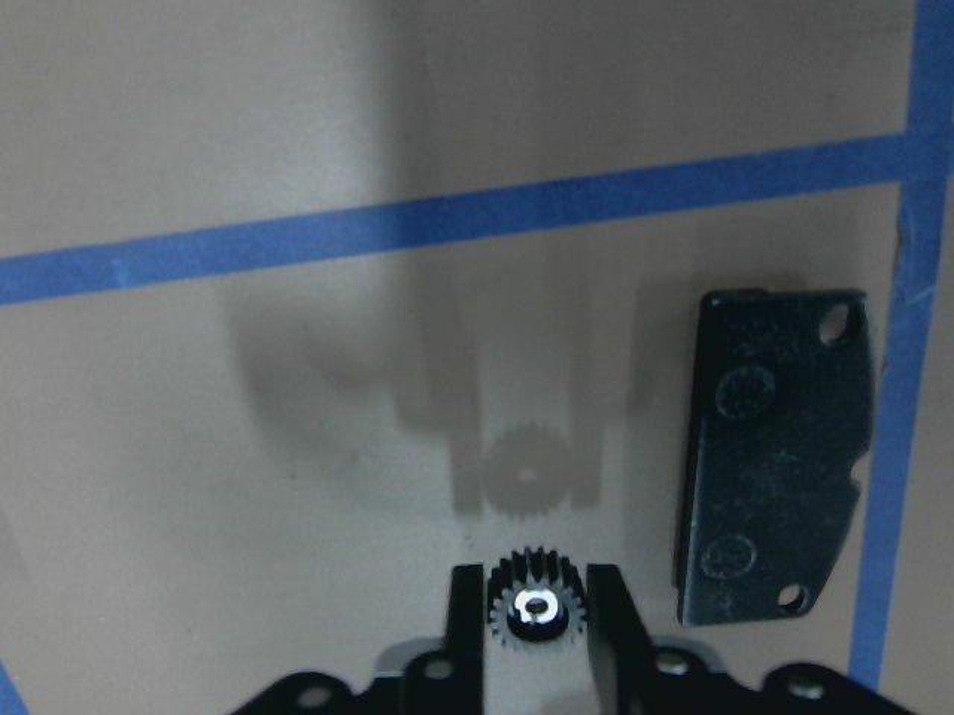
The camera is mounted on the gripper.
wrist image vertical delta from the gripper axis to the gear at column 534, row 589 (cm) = 0.7 up
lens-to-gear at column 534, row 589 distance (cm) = 15.5
